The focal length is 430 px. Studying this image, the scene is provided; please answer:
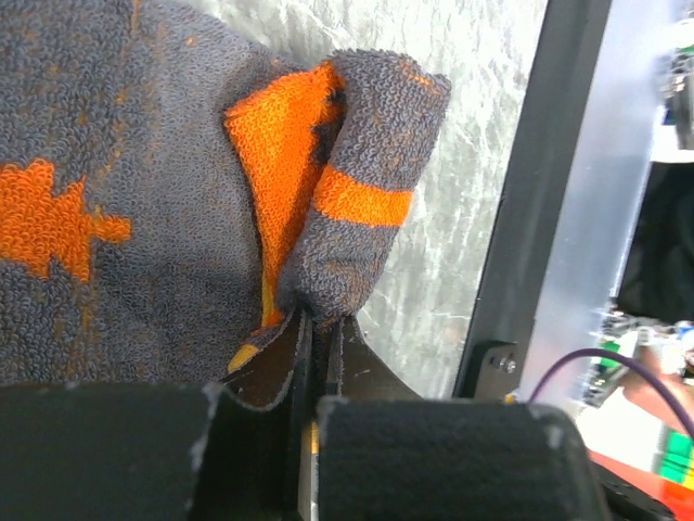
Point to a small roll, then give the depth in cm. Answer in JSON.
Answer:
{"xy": [368, 185], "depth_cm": 11.5}

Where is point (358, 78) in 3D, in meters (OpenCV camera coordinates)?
(0.003, -0.047, 0.108)

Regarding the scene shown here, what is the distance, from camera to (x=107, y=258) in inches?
4.28

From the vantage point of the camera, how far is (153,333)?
12.3 cm

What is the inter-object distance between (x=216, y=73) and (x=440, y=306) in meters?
0.184

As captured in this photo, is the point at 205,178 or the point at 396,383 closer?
the point at 396,383

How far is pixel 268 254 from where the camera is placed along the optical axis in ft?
0.444

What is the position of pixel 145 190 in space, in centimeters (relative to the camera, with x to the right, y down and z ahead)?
(-5.4, -1.9, 11.3)

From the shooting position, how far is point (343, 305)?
0.128 m

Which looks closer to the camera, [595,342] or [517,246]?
[517,246]

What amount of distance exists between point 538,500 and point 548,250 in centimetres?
37.9

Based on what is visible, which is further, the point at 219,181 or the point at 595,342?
the point at 595,342

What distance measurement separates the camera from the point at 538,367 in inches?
17.16

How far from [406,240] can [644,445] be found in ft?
6.888

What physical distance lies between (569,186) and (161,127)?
0.368 meters

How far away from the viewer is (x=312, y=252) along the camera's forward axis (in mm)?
121

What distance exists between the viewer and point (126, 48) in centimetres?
10.2

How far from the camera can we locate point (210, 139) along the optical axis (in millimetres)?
125
